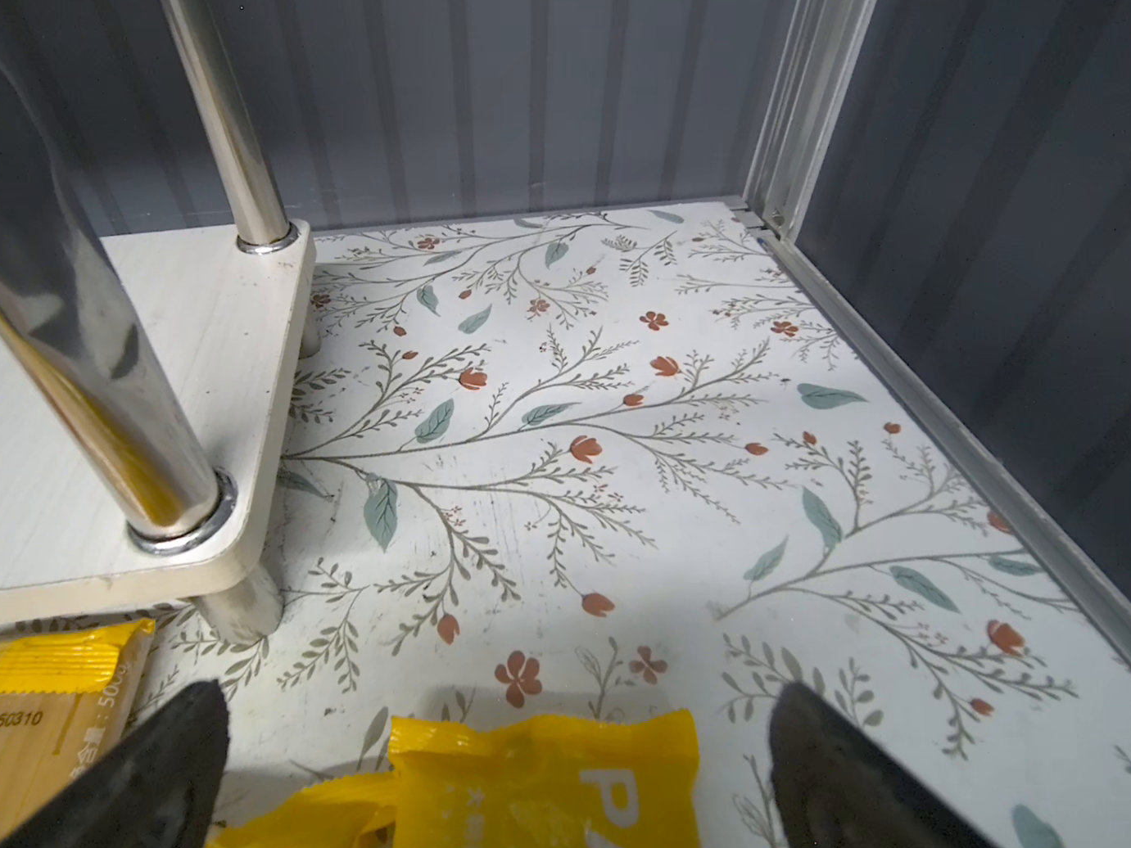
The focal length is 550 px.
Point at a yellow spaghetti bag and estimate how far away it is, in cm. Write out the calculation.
Pixel: (545, 809)
Edges: (397, 807), (692, 807)
Size in the image = 692 - 397 = 295 px
Actual size: about 8.1 cm
Distance = focal length * actual size / size in the image = 550 * 8.1 / 295 = 15.1 cm
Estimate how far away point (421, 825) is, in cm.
14.8
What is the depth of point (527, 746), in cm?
16.2
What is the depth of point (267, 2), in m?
0.360
